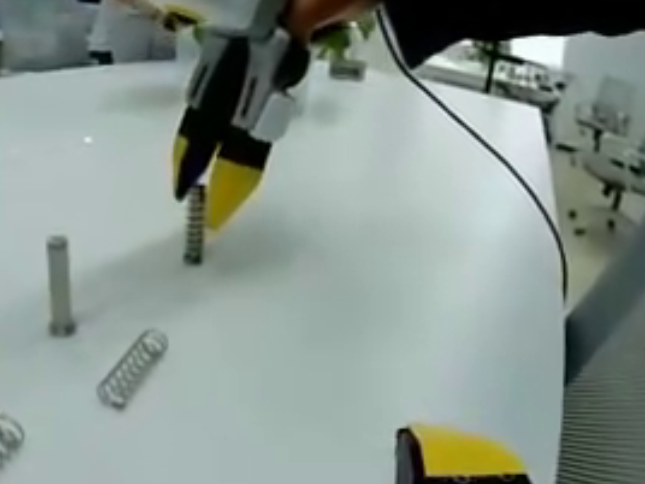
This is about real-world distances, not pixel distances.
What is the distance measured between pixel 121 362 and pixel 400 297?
202mm

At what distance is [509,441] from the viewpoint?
0.806 ft

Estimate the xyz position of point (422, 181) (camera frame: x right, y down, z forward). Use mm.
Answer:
(130, -75, 647)

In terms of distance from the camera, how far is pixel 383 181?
2.041 feet

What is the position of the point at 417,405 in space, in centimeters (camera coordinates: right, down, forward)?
(5.4, 8.8, 26.4)

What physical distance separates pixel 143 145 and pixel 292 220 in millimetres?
271

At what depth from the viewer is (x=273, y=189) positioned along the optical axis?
0.536 meters

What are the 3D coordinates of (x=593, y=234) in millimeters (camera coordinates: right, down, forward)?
(1796, -8, 3012)

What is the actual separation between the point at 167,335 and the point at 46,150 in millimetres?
404

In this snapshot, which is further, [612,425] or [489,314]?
[489,314]

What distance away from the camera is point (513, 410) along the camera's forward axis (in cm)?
26.9

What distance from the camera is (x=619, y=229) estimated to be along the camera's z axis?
317.0 centimetres

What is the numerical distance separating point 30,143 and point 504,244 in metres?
0.576

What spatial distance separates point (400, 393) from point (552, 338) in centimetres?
14.6

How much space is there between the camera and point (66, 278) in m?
0.247

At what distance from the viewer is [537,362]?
31.5 cm

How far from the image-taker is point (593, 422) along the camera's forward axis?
0.863ft

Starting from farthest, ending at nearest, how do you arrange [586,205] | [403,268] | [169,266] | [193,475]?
[586,205] → [403,268] → [169,266] → [193,475]

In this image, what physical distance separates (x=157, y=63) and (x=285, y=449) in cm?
146.9

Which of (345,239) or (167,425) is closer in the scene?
(167,425)

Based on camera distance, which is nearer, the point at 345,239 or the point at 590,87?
the point at 345,239

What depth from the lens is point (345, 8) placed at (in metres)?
0.309

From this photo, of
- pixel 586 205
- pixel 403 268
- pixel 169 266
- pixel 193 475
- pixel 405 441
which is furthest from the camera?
pixel 586 205
